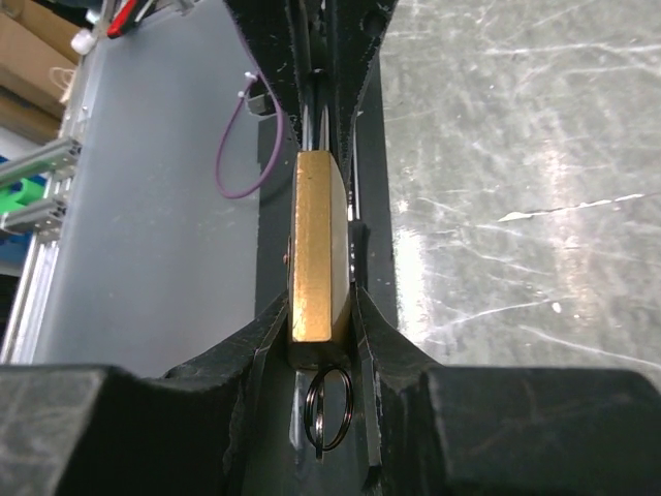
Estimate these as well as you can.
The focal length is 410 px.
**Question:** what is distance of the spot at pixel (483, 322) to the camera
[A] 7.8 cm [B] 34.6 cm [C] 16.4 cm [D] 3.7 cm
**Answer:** [B] 34.6 cm

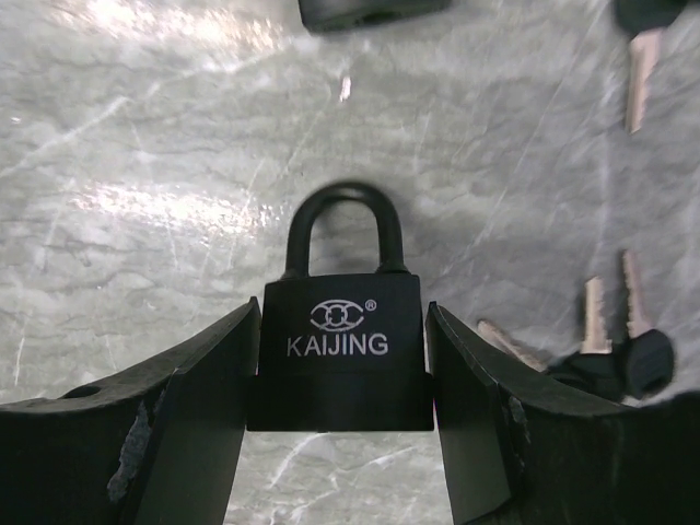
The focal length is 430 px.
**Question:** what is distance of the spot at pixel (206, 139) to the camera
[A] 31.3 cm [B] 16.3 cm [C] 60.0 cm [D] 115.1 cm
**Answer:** [B] 16.3 cm

